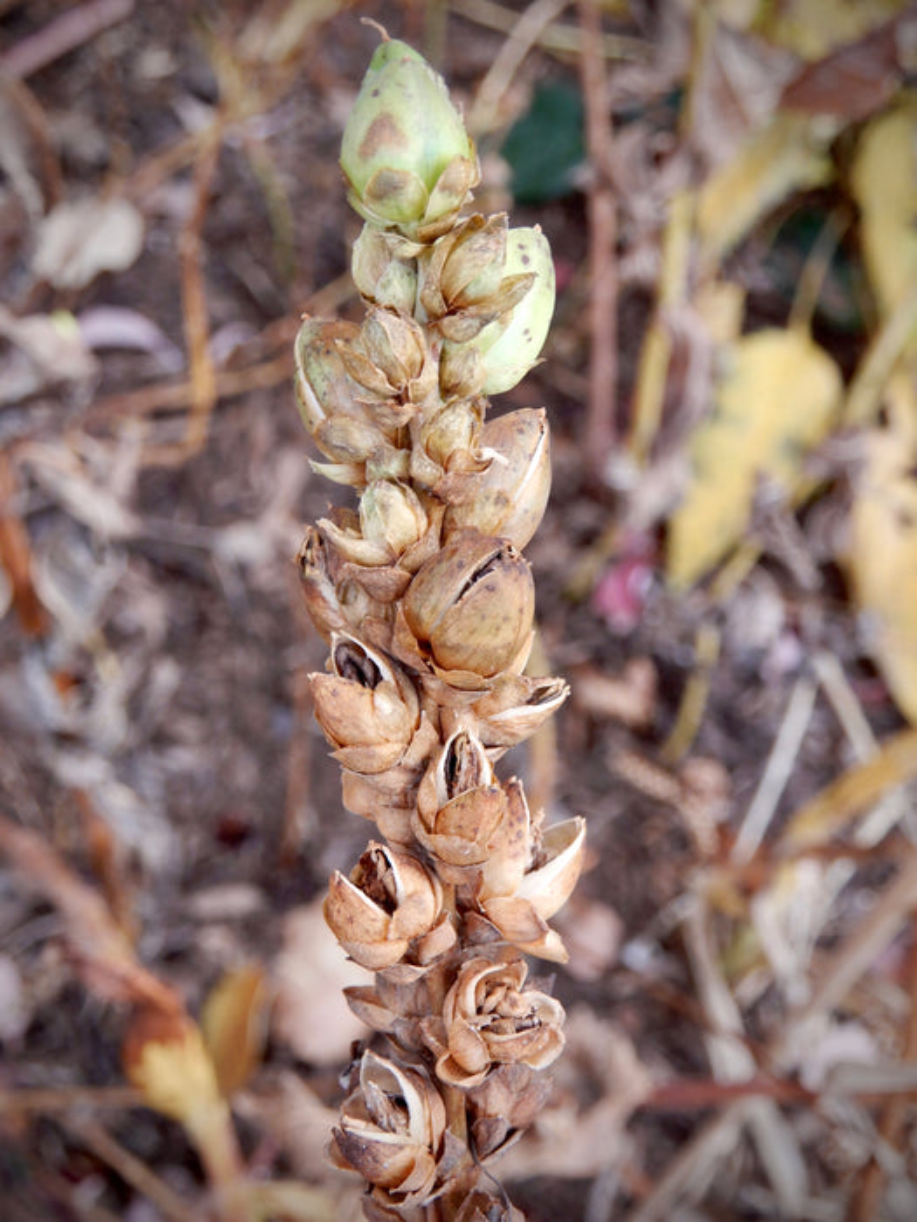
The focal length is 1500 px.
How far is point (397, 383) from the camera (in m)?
0.131
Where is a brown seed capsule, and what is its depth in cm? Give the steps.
Pixel: (392, 1130)
Endpoints: (381, 1057), (402, 1203)
Size in pixels = sqrt((402 - 381)^2 + (1203 - 1057)^2) = 148 px
Physical size: about 1.4 cm
Distance from the camera = focal length * physical size / size in pixels = 1500 * 1.4 / 148 = 14.2 cm
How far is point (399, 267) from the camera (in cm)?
13.2
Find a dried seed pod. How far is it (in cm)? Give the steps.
Pixel: (407, 147)
Endpoints: (390, 41), (421, 240)
Size in pixels = sqrt((421 - 390)^2 + (240 - 41)^2) = 201 px
Physical size: about 1.7 cm
Distance from the camera = focal length * physical size / size in pixels = 1500 * 1.7 / 201 = 12.7 cm
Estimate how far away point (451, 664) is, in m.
0.131
